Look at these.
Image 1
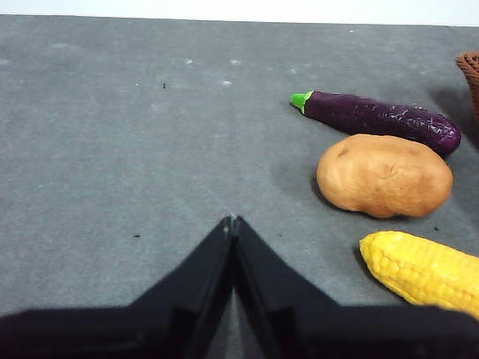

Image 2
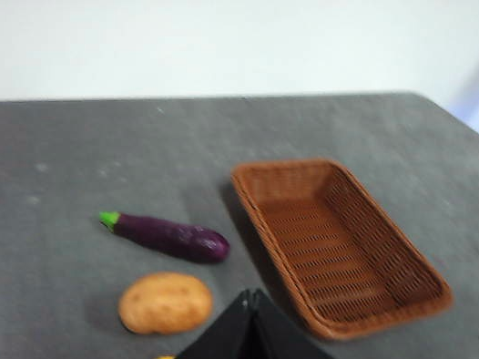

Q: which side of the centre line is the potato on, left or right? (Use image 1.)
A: Right
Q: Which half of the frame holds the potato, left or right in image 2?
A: Left
